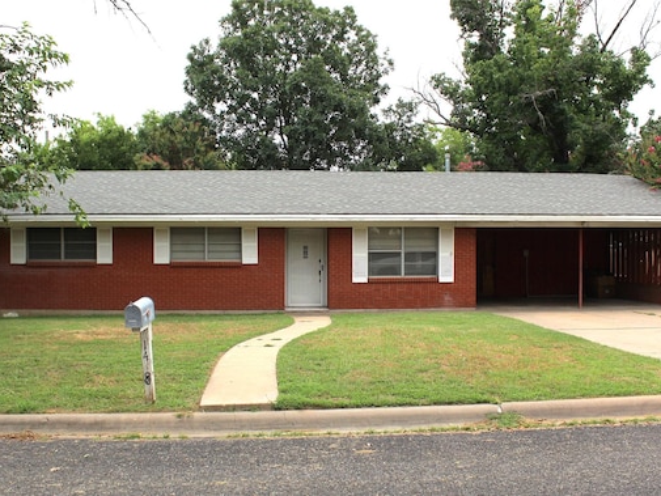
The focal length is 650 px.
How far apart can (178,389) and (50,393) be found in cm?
135

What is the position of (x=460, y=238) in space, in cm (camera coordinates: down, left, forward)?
(-22, -314, 1589)

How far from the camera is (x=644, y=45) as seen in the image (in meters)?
31.3

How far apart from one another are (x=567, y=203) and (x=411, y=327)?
21.9ft

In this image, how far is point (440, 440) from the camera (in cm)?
594

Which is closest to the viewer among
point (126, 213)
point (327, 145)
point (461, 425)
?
point (461, 425)

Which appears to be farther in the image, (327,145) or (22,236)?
(327,145)

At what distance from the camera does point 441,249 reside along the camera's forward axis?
51.6 ft

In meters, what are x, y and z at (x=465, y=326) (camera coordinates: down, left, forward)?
(1.47, -2.53, 12.28)

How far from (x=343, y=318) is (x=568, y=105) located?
20.8 metres

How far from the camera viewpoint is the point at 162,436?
613 centimetres

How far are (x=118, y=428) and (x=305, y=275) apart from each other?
10.1m

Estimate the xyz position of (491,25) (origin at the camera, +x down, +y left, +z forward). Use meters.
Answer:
(-11.86, -8.58, 34.92)

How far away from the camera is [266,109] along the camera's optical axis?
3693 centimetres

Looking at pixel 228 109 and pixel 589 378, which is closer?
pixel 589 378

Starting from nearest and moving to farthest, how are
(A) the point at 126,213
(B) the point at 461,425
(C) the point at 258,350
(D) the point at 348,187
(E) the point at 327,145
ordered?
(B) the point at 461,425
(C) the point at 258,350
(A) the point at 126,213
(D) the point at 348,187
(E) the point at 327,145

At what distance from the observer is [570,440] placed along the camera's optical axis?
5905 mm

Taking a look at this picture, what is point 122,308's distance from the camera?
50.7 ft

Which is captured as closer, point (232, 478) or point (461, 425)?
point (232, 478)

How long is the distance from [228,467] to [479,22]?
33.9 m

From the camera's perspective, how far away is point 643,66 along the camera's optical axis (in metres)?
29.9

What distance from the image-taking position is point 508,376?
25.6 feet

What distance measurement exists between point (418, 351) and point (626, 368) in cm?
271
